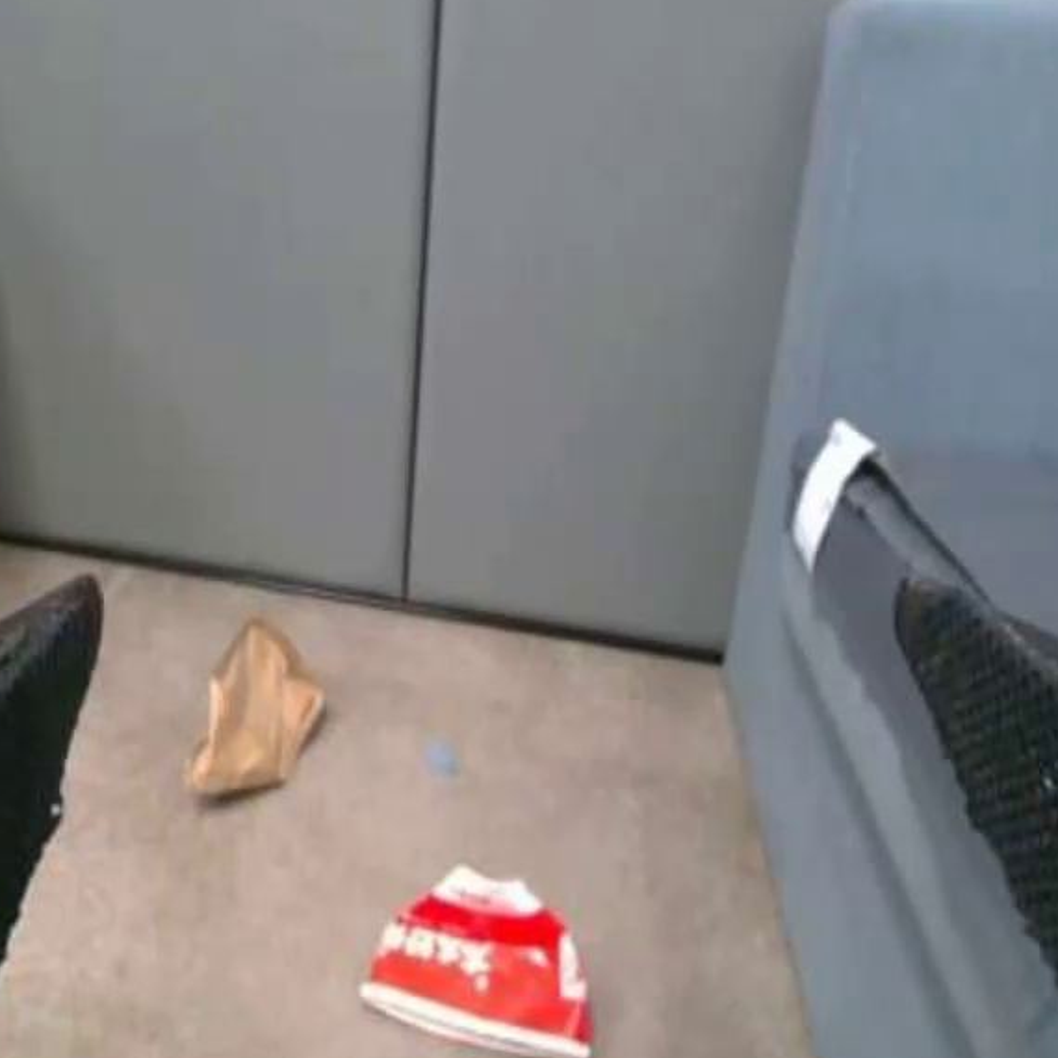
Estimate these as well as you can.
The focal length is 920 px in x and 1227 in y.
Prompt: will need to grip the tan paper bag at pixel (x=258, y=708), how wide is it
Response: 4.5 in

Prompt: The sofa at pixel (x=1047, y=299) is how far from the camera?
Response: 32.5 in

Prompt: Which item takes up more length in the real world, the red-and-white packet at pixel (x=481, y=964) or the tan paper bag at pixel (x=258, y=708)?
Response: the tan paper bag

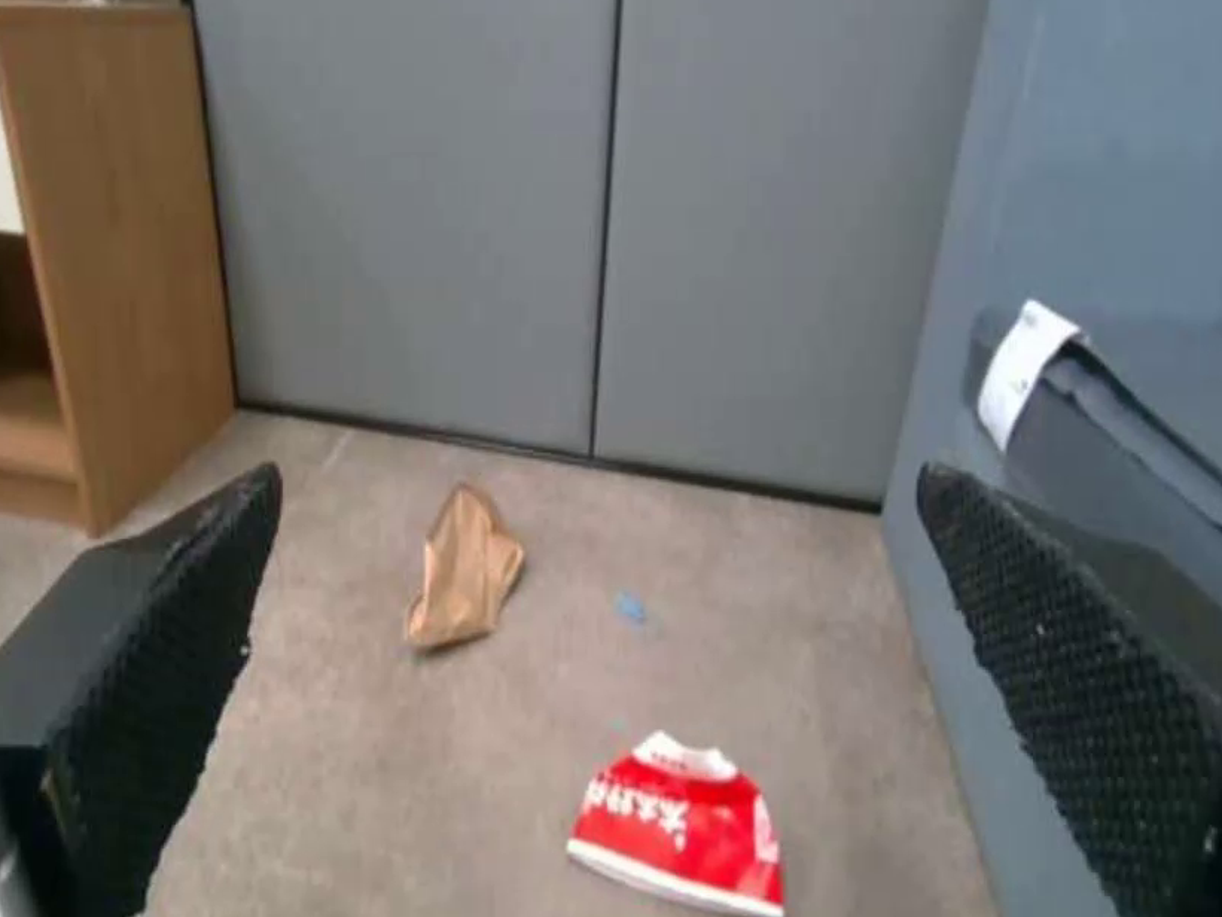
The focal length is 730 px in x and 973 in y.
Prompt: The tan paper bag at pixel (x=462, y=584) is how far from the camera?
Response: 32.7 in

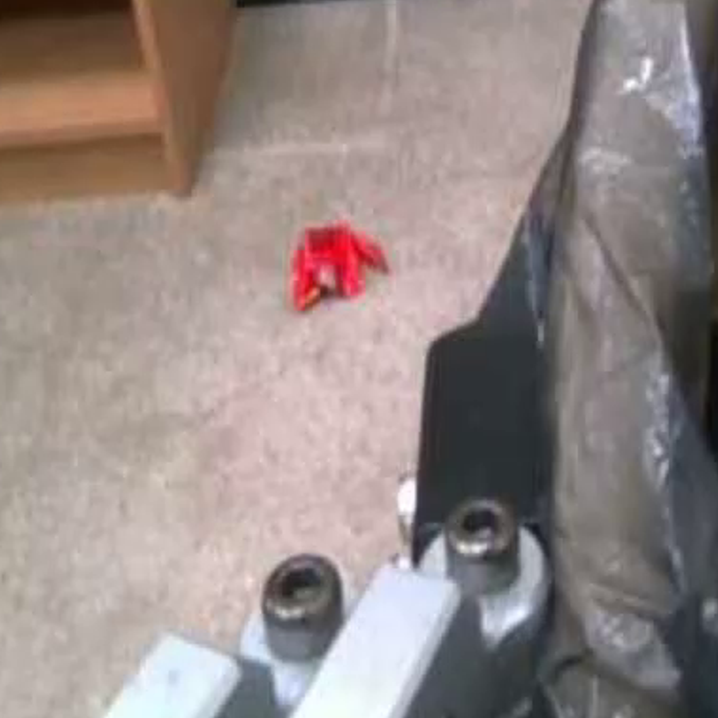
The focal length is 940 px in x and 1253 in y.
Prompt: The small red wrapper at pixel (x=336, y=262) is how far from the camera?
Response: 33.0 in

